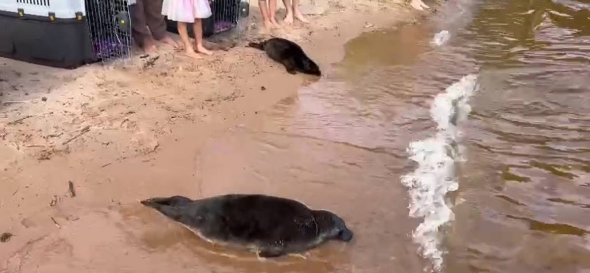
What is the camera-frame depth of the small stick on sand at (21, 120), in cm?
448.4
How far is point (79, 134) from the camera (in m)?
4.457
